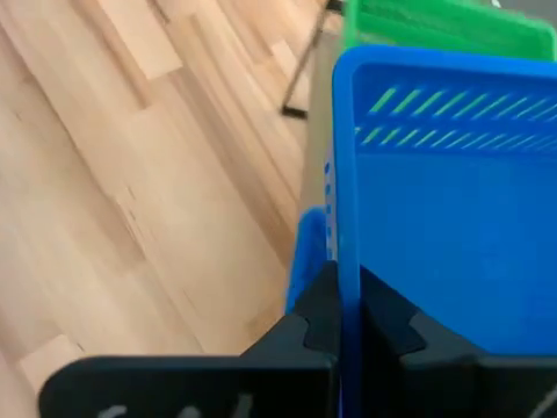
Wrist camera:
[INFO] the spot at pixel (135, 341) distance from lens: 364 millimetres
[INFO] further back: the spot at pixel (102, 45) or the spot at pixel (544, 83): the spot at pixel (102, 45)
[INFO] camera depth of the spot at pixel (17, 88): 385 millimetres
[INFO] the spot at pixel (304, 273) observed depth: 189 millimetres
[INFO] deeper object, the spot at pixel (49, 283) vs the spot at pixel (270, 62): the spot at pixel (270, 62)
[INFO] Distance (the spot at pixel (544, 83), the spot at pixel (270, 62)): 362 millimetres
